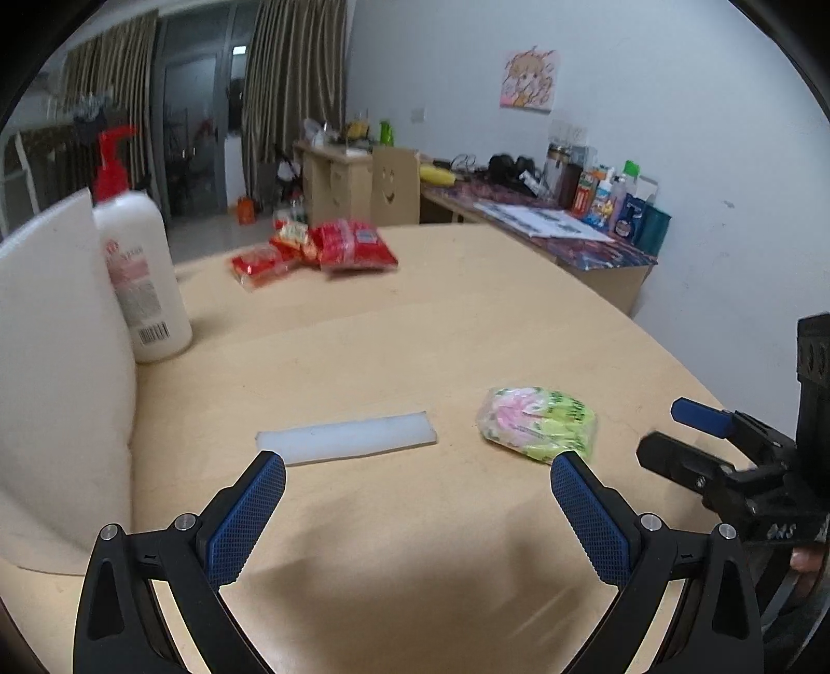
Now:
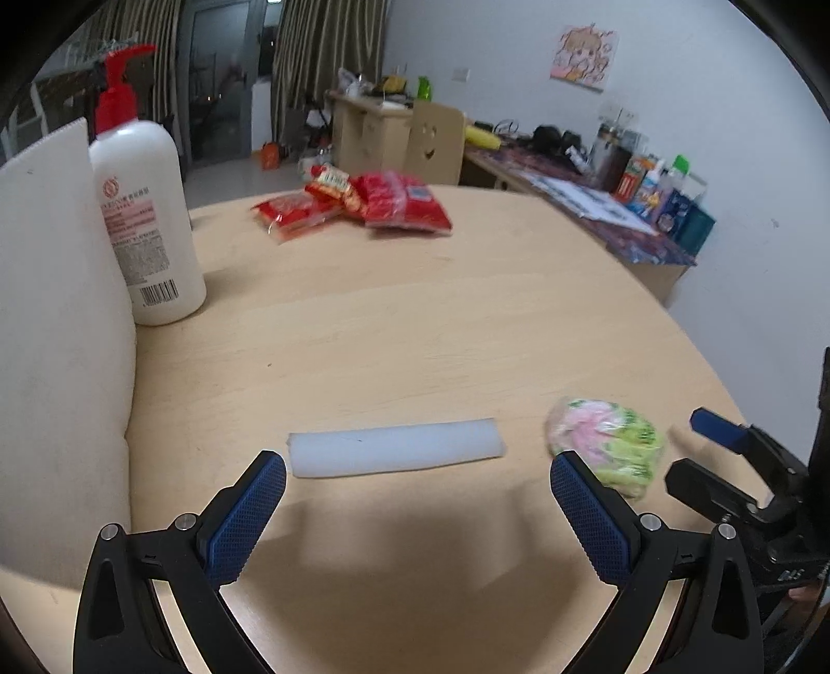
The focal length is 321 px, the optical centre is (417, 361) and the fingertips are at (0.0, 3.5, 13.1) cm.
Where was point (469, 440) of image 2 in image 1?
[406, 431]
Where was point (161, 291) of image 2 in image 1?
[155, 331]
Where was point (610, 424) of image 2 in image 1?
[536, 405]
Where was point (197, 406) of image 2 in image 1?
[187, 420]
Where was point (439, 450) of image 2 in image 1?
[380, 440]
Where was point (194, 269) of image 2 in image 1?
[181, 314]
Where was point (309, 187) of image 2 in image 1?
[273, 241]
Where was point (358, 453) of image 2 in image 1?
[312, 445]
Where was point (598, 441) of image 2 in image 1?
[528, 422]
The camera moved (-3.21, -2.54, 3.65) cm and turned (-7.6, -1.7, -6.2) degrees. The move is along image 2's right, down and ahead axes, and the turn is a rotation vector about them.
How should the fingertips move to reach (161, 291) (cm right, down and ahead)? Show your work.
Match in image 1: (155, 331)
Lens distortion: noticeable, but triangulation still works here
Without the rotation = (155, 331) rotated by (7.6, 1.7, 6.2) degrees = (171, 261)
Shift in y = 261 - 291 = -30 px
Pixels from centre = 261 - 361 = -100 px
Depth = (focal length * move down - pixels from centre * move ahead) / shift = (321 * (-2.54) - (-100) * 3.65) / (-30) = (-815.34 - (-365)) / (-30) = -450.34 / (-30) = 15.0 cm
Right of the camera: about -16.1 cm
Down from the camera: about -4.4 cm
From the fingertips = (right, down, depth) - fingertips = (-16.1, -4.4, 15.0) - (0.0, 3.5, 13.1) = (-16.1, -7.9, 1.9) cm
If I closed now, would that point be between the fingertips? no
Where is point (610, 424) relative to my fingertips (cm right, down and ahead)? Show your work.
Match in image 1: (536, 405)
Lens distortion: too large to triangulate
Depth by eye: about 16.0 cm
Right of the camera: about 11.3 cm
Down from the camera: about 3.7 cm
From the fingertips = (right, down, depth) - fingertips = (11.3, 3.7, 16.0) - (0.0, 3.5, 13.1) = (11.3, 0.2, 2.9) cm
If I closed now, would that point be between the fingertips? no
